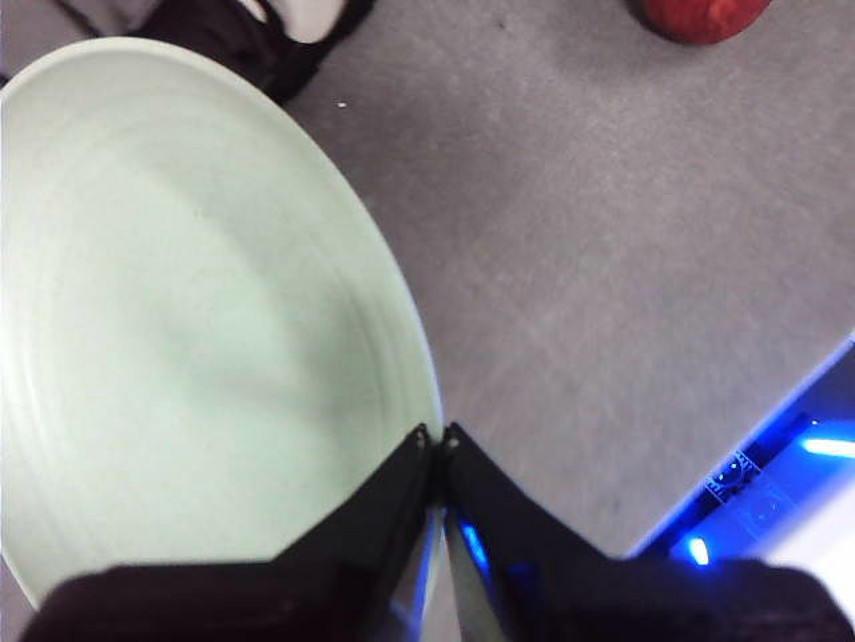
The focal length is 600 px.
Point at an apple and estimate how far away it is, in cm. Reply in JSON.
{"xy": [687, 20], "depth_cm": 30.1}
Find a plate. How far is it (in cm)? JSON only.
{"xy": [218, 357], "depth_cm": 18.4}
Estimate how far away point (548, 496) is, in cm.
33.9
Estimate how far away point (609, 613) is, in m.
0.052
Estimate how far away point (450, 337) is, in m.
0.357
